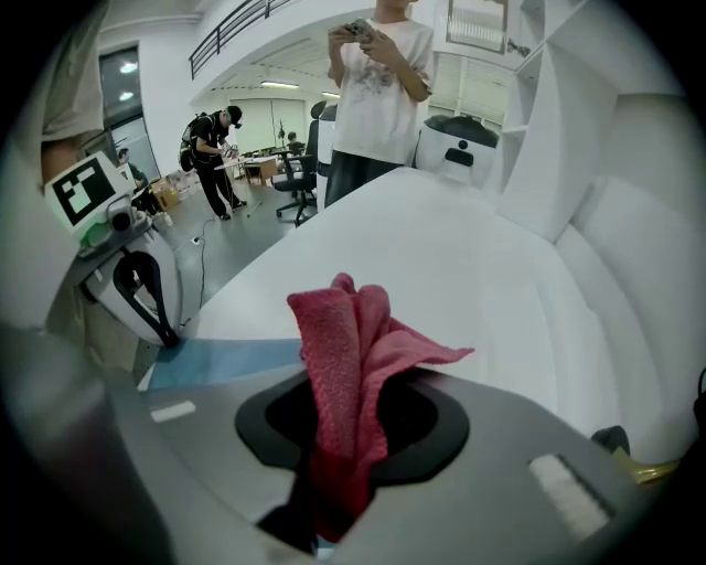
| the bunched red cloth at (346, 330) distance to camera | 85 millimetres |
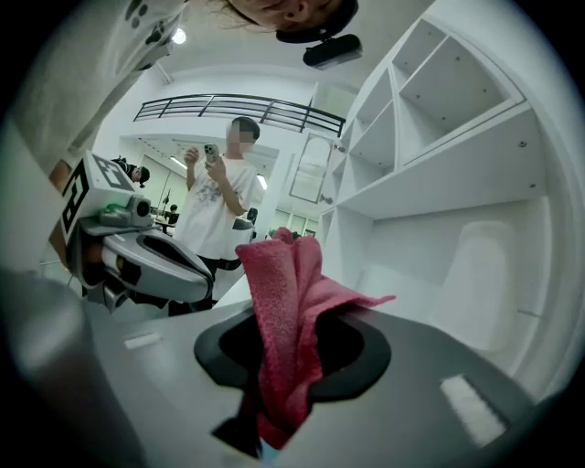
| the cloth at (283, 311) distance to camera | 79 millimetres |
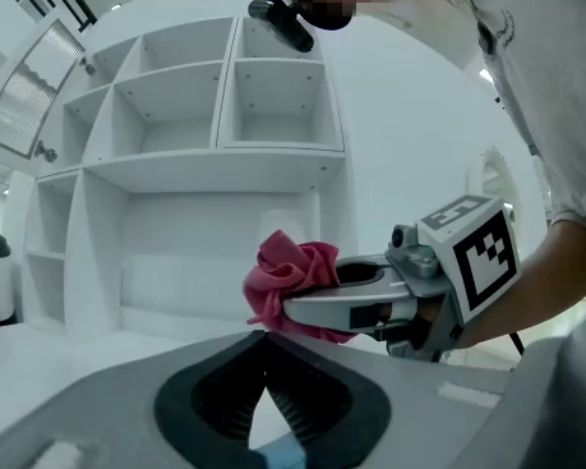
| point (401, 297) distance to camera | 124 millimetres |
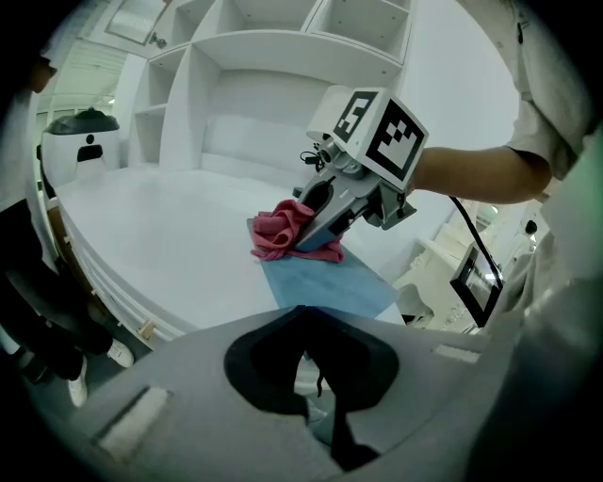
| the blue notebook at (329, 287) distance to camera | 152 millimetres |
